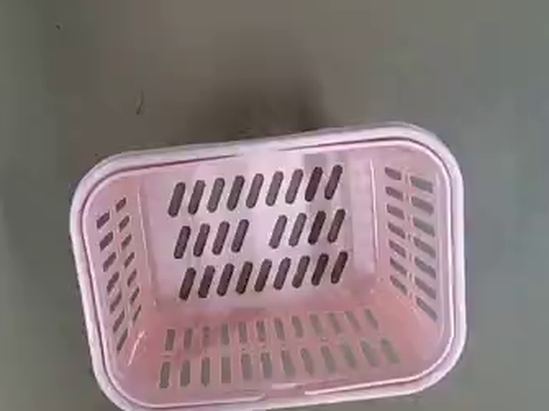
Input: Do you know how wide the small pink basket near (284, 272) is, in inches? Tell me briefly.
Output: To fit around the small pink basket near (284, 272), the fingers should spread 10.9 in.
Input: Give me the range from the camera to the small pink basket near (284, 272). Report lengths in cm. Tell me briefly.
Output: The estimated depth of the small pink basket near (284, 272) from the camera is 61.2 cm.
